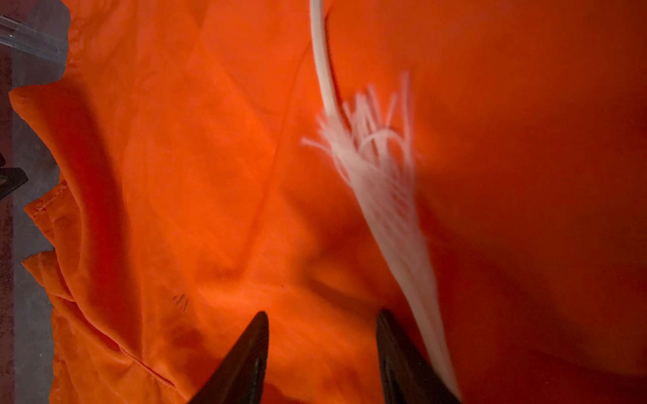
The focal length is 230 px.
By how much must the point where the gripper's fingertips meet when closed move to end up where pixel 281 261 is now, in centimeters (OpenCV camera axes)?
(-1.7, -2.1, 1.4)

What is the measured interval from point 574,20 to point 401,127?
0.052m

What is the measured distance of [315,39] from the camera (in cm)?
9.3

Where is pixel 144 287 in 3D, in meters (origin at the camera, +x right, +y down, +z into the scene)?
(-0.123, 0.060, 0.159)

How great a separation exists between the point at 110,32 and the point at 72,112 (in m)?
0.083

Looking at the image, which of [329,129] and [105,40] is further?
[105,40]

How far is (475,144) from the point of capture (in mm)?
77

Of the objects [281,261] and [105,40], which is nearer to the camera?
[281,261]

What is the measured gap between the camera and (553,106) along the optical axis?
70 millimetres

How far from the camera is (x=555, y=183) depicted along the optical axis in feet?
0.229

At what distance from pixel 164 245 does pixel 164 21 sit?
5.76 inches

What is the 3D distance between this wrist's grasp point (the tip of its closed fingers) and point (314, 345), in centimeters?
2.0

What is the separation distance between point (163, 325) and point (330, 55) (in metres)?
0.174

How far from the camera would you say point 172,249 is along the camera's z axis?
0.503ft

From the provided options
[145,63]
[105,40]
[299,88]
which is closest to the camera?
[299,88]

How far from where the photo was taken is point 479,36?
75 millimetres

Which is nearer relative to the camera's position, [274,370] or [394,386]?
[394,386]

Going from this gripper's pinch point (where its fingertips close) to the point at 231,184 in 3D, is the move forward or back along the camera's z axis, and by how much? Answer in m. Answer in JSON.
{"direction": "forward", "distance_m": 0.035}

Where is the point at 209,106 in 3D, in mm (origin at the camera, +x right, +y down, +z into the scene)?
(-67, -51, 138)

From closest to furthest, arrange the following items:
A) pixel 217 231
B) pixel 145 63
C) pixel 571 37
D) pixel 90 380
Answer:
pixel 571 37
pixel 217 231
pixel 145 63
pixel 90 380

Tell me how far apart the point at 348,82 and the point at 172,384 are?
18.2cm

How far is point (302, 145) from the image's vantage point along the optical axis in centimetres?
10.1

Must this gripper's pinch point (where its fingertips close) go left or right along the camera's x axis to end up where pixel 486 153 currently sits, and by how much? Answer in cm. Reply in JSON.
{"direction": "right", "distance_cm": 5.7}

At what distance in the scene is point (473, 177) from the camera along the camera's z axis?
3.05 inches

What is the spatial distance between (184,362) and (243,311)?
0.168 feet

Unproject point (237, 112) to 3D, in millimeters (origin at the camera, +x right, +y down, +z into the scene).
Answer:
(-46, -43, 126)

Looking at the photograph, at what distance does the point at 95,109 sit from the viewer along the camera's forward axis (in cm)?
21.9
